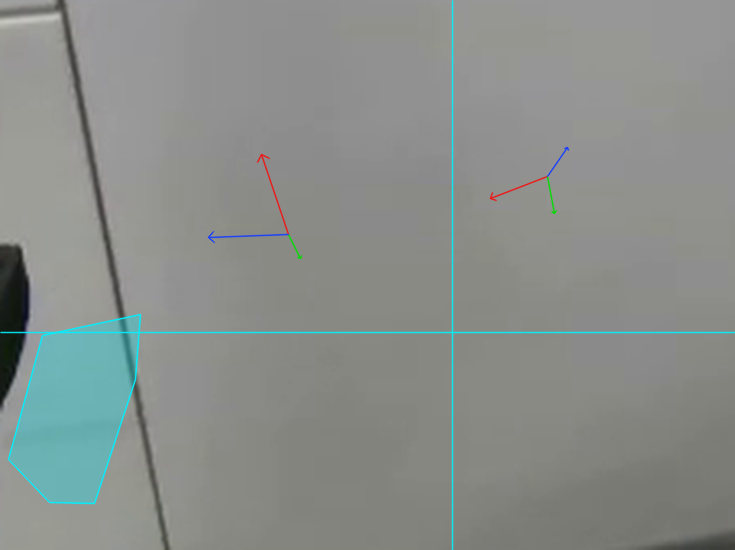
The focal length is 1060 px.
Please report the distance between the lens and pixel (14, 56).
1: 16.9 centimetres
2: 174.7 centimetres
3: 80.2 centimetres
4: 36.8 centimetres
4: 36.8 centimetres
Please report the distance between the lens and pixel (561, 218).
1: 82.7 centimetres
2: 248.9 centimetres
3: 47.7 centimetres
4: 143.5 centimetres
3: 47.7 centimetres
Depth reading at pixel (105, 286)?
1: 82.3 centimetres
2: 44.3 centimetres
2: 44.3 centimetres
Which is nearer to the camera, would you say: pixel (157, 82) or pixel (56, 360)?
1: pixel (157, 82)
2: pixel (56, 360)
1: pixel (157, 82)
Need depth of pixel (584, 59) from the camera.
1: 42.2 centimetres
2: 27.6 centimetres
1: 42.2 centimetres
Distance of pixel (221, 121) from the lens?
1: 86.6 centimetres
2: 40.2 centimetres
2: 40.2 centimetres
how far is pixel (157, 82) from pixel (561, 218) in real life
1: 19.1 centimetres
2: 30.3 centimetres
1: 19.1 centimetres
